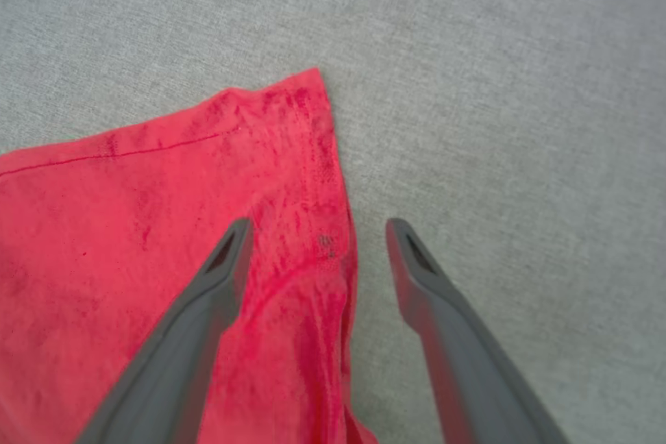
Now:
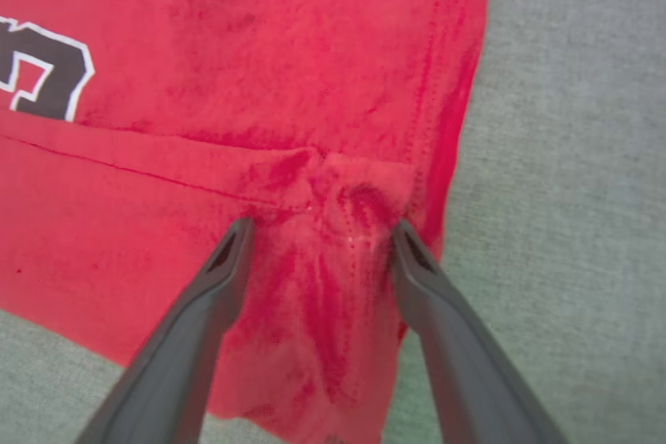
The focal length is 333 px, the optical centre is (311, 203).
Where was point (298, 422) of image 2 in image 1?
out of view
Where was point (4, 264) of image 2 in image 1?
hidden
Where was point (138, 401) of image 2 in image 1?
on the gripper
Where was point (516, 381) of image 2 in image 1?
on the gripper
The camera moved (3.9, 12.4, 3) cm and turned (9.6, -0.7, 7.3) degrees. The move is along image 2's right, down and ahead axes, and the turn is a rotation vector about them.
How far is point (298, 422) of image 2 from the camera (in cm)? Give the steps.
In image 1: out of view, so can't triangulate
Estimated depth ≈ 10.4 cm
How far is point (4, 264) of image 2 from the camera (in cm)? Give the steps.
In image 1: hidden, so can't triangulate
Estimated depth ≈ 12.4 cm
